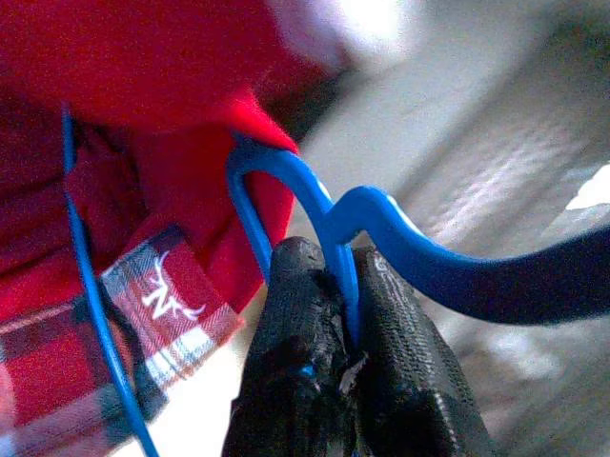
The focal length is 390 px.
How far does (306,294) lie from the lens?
68 mm

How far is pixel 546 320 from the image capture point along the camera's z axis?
59mm

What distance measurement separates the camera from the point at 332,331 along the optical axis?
0.063 metres

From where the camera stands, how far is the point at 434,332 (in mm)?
66

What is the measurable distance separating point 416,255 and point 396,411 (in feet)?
0.077

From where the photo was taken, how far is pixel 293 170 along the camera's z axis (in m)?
0.085

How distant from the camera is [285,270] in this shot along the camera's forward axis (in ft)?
0.246

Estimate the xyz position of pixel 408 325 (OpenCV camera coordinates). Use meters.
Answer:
(0.017, 0.017, 0.065)

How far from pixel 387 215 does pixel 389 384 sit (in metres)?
0.027

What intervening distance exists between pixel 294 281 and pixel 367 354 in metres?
0.018

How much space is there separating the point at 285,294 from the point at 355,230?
17 millimetres

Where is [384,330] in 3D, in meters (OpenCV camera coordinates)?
(0.013, 0.018, 0.064)

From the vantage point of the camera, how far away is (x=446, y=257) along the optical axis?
0.060m

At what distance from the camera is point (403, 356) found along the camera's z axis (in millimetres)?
60
